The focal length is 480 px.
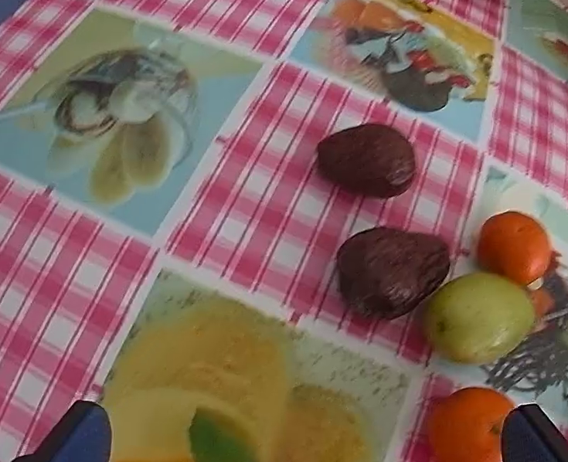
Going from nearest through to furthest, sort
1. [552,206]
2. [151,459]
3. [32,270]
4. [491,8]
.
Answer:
[151,459]
[32,270]
[552,206]
[491,8]

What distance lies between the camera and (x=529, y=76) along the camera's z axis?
0.898ft

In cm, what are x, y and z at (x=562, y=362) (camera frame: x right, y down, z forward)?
(13.4, 6.1, 19.3)

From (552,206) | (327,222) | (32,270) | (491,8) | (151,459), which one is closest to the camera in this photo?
(151,459)

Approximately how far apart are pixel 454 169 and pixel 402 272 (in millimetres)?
86

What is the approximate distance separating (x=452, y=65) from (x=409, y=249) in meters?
0.15

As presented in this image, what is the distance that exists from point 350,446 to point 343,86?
0.17 m

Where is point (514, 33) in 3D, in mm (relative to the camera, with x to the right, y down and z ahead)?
(168, -150, 301)

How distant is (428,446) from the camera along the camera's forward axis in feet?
0.55

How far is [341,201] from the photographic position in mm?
209

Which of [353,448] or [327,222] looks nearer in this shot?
[353,448]

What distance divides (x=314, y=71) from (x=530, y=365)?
18.0 centimetres

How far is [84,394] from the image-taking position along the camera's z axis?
156mm

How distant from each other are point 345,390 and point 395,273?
0.05 m

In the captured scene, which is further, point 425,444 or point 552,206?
point 552,206

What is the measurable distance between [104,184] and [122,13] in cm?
11.4

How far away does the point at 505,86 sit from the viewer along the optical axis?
261 millimetres

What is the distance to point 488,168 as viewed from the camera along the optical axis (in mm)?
229

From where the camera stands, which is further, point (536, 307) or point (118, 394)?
point (536, 307)

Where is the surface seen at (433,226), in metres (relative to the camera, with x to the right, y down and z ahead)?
(0.069, -0.002, 0.212)

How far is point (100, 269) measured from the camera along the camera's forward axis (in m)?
0.18

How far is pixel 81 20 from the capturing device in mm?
233

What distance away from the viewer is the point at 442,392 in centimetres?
17.9
